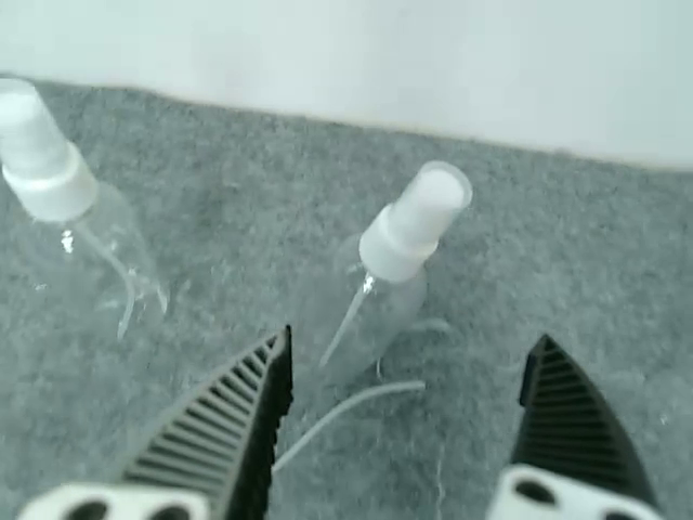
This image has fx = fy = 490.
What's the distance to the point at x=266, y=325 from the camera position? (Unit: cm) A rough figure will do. 26
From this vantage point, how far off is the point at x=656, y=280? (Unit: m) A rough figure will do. 0.29
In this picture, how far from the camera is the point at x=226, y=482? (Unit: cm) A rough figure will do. 8
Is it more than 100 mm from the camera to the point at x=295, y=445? yes
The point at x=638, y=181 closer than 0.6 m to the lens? yes
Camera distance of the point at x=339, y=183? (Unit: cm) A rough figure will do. 30
